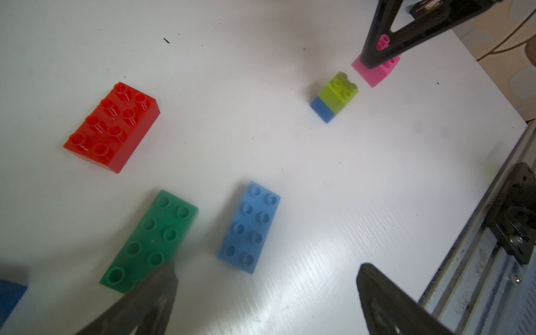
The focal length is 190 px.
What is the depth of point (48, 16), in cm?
17.2
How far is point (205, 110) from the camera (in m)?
0.19
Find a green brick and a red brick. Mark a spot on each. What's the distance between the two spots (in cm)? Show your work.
Green brick: at (150, 237), depth ≈ 12.8 cm
Red brick: at (112, 125), depth ≈ 14.0 cm
Gap in the image plane ≈ 8.3 cm
Depth gap = 14.0 − 12.8 = 1.2 cm
Total distance = √(gap in the image plane² + depth gap²) = √(8.3² + 1.2²) = 8.4 cm
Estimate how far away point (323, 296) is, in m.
0.17
